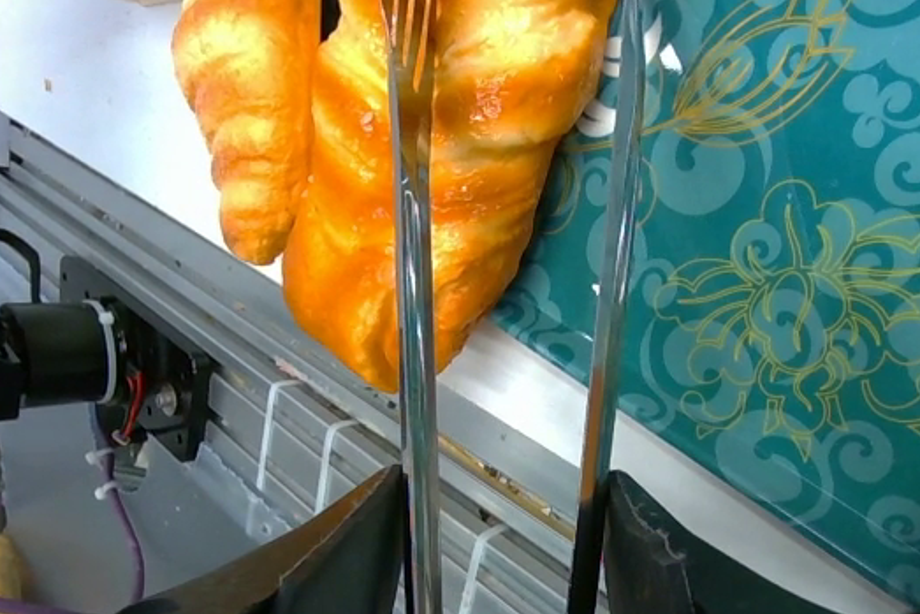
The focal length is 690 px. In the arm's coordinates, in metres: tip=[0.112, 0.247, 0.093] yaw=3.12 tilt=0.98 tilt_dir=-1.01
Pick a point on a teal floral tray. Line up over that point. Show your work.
Teal floral tray: pixel (862, 317)
Spot straight below the gripper: (671, 445)
Error right in the picture ≈ 0.052 m
Error up in the picture ≈ 0.037 m
Picture right, in the arm's axes = (cos(yaw), sin(yaw)) = (cos(3.12), sin(3.12)) = (-1.000, 0.022)
Picture up, in the arm's axes = (-sin(yaw), cos(yaw)) = (-0.022, -1.000)
Move = error right × picture right + error up × picture up = 0.052 × (-1.000, 0.022) + 0.037 × (-0.022, -1.000) = (-0.053, -0.036) m
New position = tip + move = (0.112, 0.247) + (-0.053, -0.036) = (0.059, 0.211) m
Distance to move = √((-0.053)² + (-0.036)²) = 0.064 m
Lined up before the move (within 0.02 m)? 0.064 ≥ 0.02, so no
